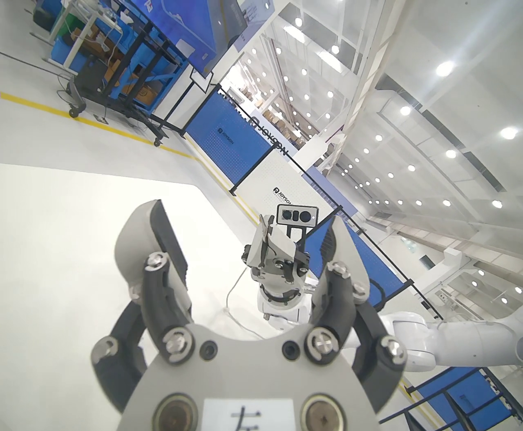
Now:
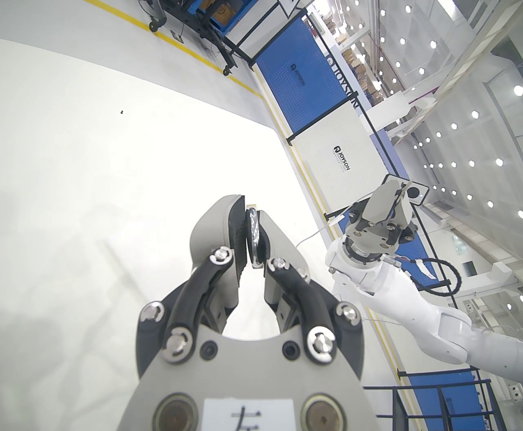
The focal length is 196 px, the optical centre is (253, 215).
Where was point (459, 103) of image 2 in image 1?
[364, 133]
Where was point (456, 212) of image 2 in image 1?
[395, 217]
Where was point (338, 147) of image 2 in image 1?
[277, 189]
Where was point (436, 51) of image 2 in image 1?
[334, 98]
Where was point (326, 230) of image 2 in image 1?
hidden
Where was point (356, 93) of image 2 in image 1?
[278, 143]
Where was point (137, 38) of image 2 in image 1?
[56, 125]
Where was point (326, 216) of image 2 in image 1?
hidden
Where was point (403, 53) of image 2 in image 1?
[310, 105]
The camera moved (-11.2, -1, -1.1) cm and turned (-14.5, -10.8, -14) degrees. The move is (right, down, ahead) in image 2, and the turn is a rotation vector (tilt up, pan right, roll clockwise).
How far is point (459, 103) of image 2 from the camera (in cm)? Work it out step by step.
In image 1: (364, 133)
Lens distortion: too large to triangulate
Depth ≈ 378.6 cm
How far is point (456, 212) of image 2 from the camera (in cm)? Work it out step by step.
In image 1: (395, 217)
Lens distortion: too large to triangulate
Depth ≈ 489.1 cm
